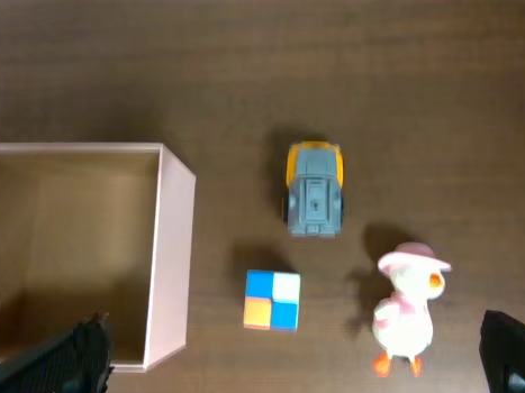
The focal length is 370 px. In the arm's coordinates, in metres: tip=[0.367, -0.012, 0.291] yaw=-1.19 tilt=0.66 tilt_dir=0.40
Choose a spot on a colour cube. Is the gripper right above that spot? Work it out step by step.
Colour cube: pixel (272, 286)
Spot straight below the gripper: (290, 299)
Offset right in the image ≈ -0.017 m
Offset up in the image ≈ 0.011 m
Image right, in the arm's axes = (cos(yaw), sin(yaw)) = (cos(-1.19), sin(-1.19)) = (0.372, -0.928)
Image up, in the arm's axes = (-sin(yaw), cos(yaw)) = (0.928, 0.372)
Move = offset right × image right + offset up × image up = -0.017 × (0.372, -0.928) + 0.011 × (0.928, 0.372) = (0.004, 0.020) m
New position = tip + move = (0.367, -0.012) + (0.004, 0.020) = (0.371, 0.008) m
Length of the move = √(0.004² + 0.020²) = 0.02040 m
Lined up (within 0.02 m)? 0.02040 ≥ 0.02, so no
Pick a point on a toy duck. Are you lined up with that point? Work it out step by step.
Toy duck: pixel (403, 327)
Spot straight below the gripper: (290, 299)
Offset right in the image ≈ 0.103 m
Offset up in the image ≈ -0.024 m
Image right, in the arm's axes = (cos(yaw), sin(yaw)) = (cos(-1.19), sin(-1.19)) = (0.372, -0.928)
Image up, in the arm's axes = (-sin(yaw), cos(yaw)) = (0.928, 0.372)
Move = offset right × image right + offset up × image up = 0.103 × (0.372, -0.928) + (-0.024) × (0.928, 0.372) = (0.016, -0.105) m
New position = tip + move = (0.367, -0.012) + (0.016, -0.105) = (0.383, -0.117) m
Length of the move = √(0.016² + (-0.105)²) = 0.106 m
Lined up (within 0.02 m)? 0.106 ≥ 0.02, so no
